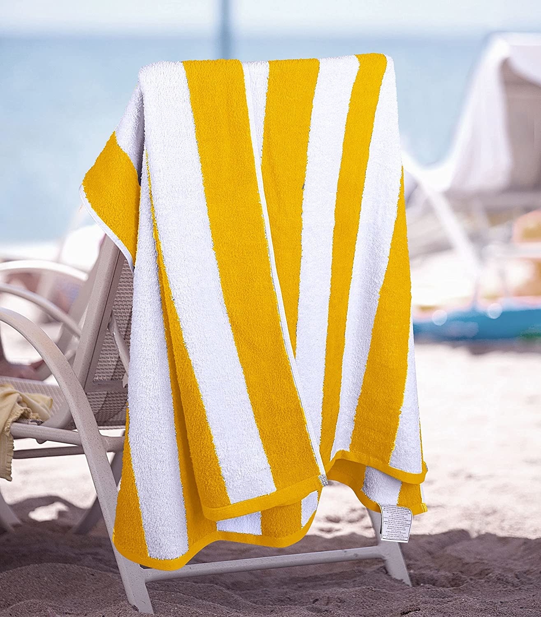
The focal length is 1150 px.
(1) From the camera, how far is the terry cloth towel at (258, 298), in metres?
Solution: Roughly 1.706 metres
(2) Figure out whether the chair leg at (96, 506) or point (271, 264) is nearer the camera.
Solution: Point (271, 264)
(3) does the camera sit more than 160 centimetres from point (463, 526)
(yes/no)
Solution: Yes
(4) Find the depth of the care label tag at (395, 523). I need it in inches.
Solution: Roughly 71.4 inches
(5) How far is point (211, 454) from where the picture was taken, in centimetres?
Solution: Roughly 167.3 centimetres
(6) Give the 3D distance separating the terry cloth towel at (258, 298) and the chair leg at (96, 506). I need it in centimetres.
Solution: Roughly 81.6 centimetres
